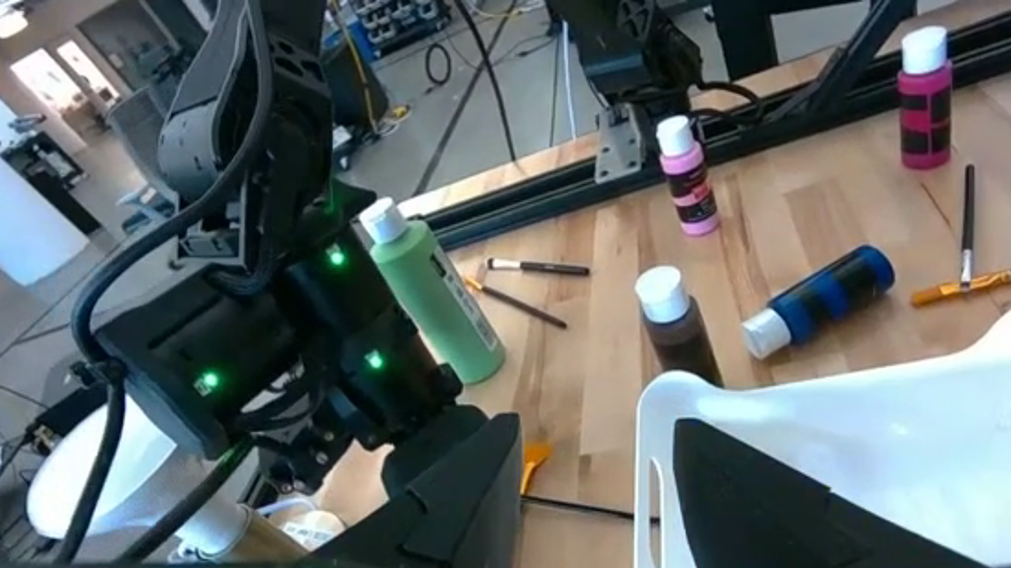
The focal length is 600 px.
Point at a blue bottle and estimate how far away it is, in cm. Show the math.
Pixel: (846, 285)
Edge pixels: (747, 345), (888, 261)
Apparent size = sqrt((888 - 747)^2 + (345 - 261)^2) = 164 px
Real size: about 10.2 cm
Depth = focal length * real size / apparent size = 600 * 10.2 / 164 = 37.3 cm
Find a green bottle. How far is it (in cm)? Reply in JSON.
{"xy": [421, 276], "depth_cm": 43.1}
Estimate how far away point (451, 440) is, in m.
0.300
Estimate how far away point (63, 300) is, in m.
3.950
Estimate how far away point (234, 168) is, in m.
0.246
